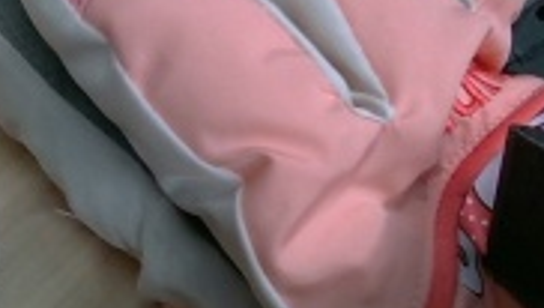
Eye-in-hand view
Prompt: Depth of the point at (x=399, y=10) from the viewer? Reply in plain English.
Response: The point at (x=399, y=10) sits about 9.9 centimeters away.

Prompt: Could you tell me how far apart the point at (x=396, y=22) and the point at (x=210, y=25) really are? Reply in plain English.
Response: My estimate is 3.2 centimeters.

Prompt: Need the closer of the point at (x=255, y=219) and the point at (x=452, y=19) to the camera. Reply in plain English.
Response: Should be the point at (x=255, y=219).

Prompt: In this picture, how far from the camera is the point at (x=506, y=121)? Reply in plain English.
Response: Roughly 10.0 centimeters.

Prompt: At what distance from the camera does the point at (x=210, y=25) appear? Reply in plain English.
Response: 8.1 centimeters from the camera.

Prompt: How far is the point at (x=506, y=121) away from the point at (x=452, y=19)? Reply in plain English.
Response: Somewhere around 1.7 centimeters.

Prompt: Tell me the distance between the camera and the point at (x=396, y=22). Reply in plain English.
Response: The point at (x=396, y=22) sits about 9.9 centimeters away.

